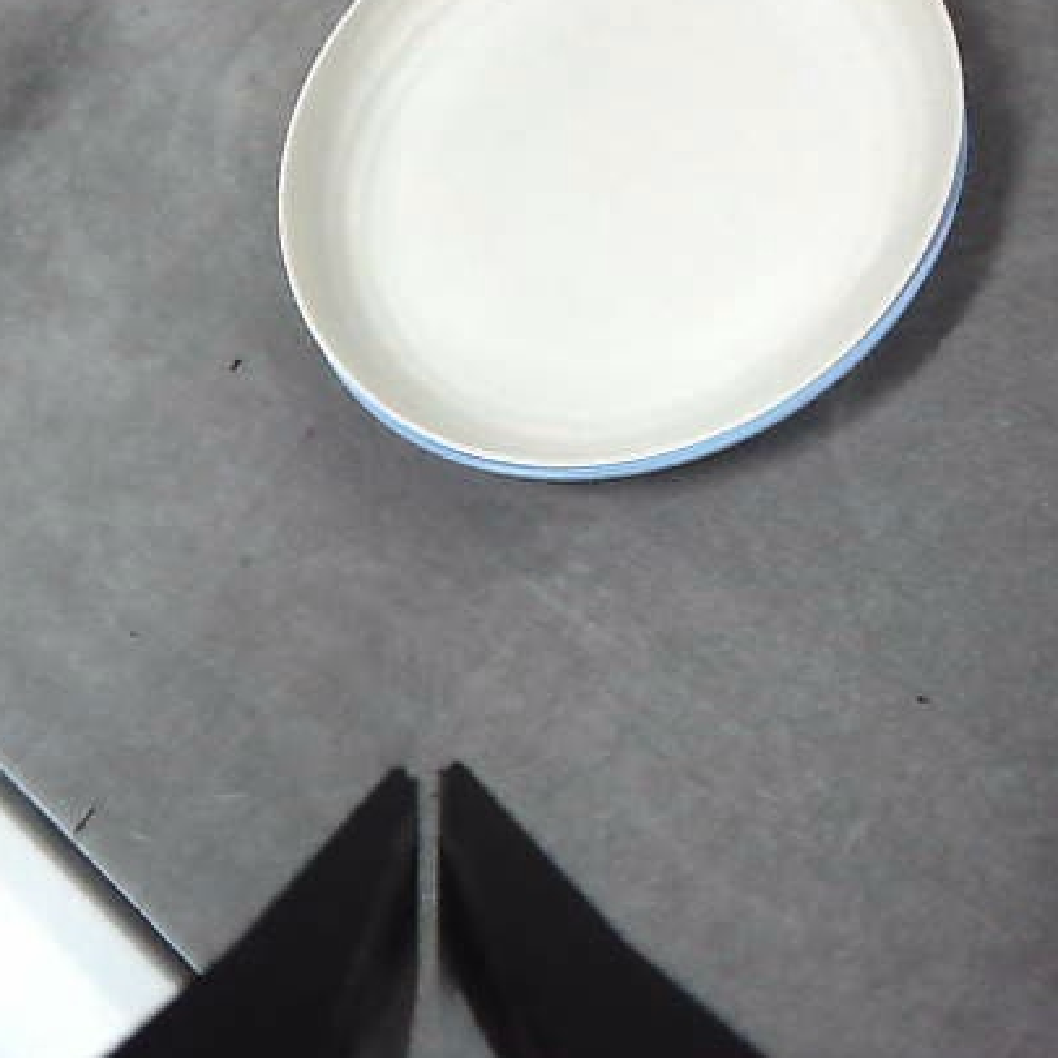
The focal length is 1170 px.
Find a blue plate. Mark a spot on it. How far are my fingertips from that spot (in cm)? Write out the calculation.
Where the fingertips would meet: pixel (431, 804), depth ≈ 12.3 cm
Blue plate: pixel (663, 454), depth ≈ 31.7 cm
Ahead = object depth - fingertip depth = 31.7 - 12.3 = 19.4 cm
Right of the fingertips ≈ 6.4 cm
Down from the fingertips ≈ -4.8 cm
Distance = √(ahead² + right² + down²) = √(19.4² + 6.4² + (-4.8)²) = 21.0 cm
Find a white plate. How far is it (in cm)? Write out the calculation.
Pixel: (624, 162)
Opposite edges: (280, 191), (960, 191)
Span in the image = 960 - 280 = 680 px
Physical span ≈ 20.3 cm
Distance = focal length · physical span / span in the image = 1170 · 20.3 / 680 = 34.9 cm
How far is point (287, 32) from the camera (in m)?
0.454
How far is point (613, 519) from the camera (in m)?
0.342
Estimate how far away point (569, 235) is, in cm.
37.2
